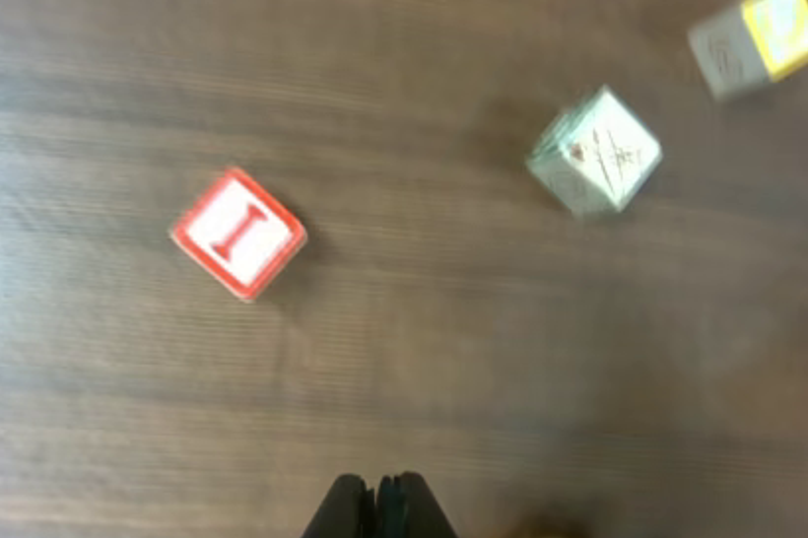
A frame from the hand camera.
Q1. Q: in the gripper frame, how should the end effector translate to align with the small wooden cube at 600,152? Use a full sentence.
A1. Lining the jaws up with the small wooden cube at 600,152 requires a translation of 8 cm to the right and 1 cm up.

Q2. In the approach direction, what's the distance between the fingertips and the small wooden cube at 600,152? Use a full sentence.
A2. Measured along the approach axis, the fingertips are short of the small wooden cube at 600,152 by 15 cm.

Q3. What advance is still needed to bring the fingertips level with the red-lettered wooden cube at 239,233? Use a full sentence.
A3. Ignoring sideways offset, the red-lettered wooden cube at 239,233 is ahead of the fingertips along the approach axis by 12 cm.

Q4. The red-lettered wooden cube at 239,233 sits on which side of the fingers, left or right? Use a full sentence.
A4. To grasp the red-lettered wooden cube at 239,233, the jaws have to slide left.

